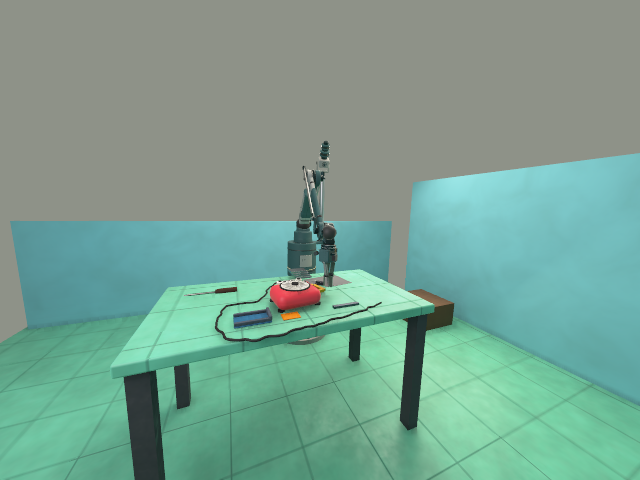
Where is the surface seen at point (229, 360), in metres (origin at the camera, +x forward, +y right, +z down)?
(1.897, -0.762, 1.015)

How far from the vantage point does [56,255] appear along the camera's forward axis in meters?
2.292

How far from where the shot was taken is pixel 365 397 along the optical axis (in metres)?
1.555

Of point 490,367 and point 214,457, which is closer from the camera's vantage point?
point 214,457

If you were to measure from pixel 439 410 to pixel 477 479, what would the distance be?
0.378 meters

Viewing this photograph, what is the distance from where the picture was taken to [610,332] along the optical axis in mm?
1643

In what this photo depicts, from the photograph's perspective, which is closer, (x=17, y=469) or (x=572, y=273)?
(x=17, y=469)

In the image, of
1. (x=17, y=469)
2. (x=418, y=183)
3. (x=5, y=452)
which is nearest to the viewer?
(x=17, y=469)

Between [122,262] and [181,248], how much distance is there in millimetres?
589

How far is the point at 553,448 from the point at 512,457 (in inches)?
10.82

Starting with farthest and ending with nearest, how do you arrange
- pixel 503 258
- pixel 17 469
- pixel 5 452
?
1. pixel 503 258
2. pixel 5 452
3. pixel 17 469

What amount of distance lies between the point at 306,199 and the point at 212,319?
1161mm

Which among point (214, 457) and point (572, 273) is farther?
point (572, 273)

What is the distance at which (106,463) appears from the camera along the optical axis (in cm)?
112.4

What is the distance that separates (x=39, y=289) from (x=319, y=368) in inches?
115.00

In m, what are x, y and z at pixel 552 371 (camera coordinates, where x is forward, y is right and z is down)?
(1.854, 1.914, 1.083)

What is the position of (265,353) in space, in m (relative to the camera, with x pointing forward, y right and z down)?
(1.998, -0.484, 1.007)

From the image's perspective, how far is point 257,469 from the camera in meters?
1.113

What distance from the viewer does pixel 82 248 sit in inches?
92.94

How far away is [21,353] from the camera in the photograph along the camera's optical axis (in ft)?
6.314

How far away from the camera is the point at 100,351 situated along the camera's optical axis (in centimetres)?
197.4

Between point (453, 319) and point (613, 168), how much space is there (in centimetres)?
189.8

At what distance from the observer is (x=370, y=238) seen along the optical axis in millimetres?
3716
